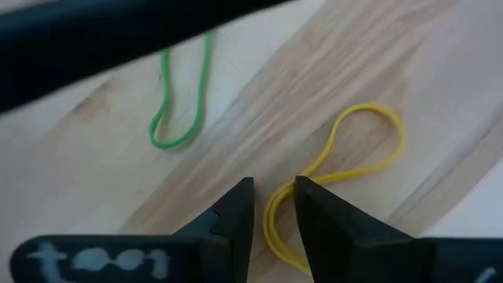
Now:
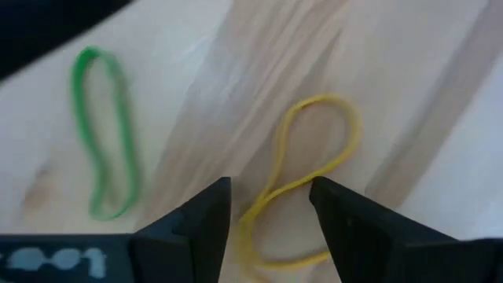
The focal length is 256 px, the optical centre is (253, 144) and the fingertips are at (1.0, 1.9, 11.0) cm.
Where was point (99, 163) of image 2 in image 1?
[166, 93]
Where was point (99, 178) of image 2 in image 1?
[162, 105]
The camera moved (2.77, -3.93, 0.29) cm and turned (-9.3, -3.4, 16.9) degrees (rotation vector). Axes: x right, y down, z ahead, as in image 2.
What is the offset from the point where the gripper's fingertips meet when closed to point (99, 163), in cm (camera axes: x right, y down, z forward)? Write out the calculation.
In image 1: (166, 93)
Lens distortion: small
Without the rotation = (166, 93) rotated by (9.3, 3.4, -16.9) degrees = (162, 77)
Shift in y = 77 - 163 = -86 px
Pixels from centre = 77 - 144 = -67 px
Depth = (focal length * move down - pixels from centre * move ahead) / shift = (256 * (-3.93) - (-67) * 0.29) / (-86) = (-1006.08 - (-19.43)) / (-86) = -986.65 / (-86) = 11.5 cm
Right of the camera = (x - centre x) * depth / focal length = (99 - 253) * 11.5 / 256 = -6.9 cm
Down from the camera = (y - centre y) * depth / focal length = (163 - 144) * 11.5 / 256 = 0.9 cm
From the fingertips = (right, down, depth) - fingertips = (-6.9, 0.9, 11.5) - (1.0, 1.9, 11.0) = (-7.9, -1.0, 0.5) cm
Between the fingers? no
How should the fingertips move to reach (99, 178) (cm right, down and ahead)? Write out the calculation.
In image 1: (162, 105)
Lens distortion: small
Without the rotation = (162, 105) rotated by (9.3, 3.4, -16.9) degrees = (163, 90)
Shift in y = 90 - 178 = -88 px
Pixels from centre = 90 - 144 = -54 px
Depth = (focal length * move down - pixels from centre * move ahead) / shift = (256 * (-3.93) - (-54) * 0.29) / (-88) = (-1006.08 - (-15.66)) / (-88) = -990.42 / (-88) = 11.3 cm
Right of the camera = (x - centre x) * depth / focal length = (99 - 253) * 11.3 / 256 = -6.8 cm
Down from the camera = (y - centre y) * depth / focal length = (178 - 144) * 11.3 / 256 = 1.5 cm
From the fingertips = (right, down, depth) - fingertips = (-6.8, 1.5, 11.3) - (1.0, 1.9, 11.0) = (-7.8, -0.4, 0.3) cm
Between the fingers? no
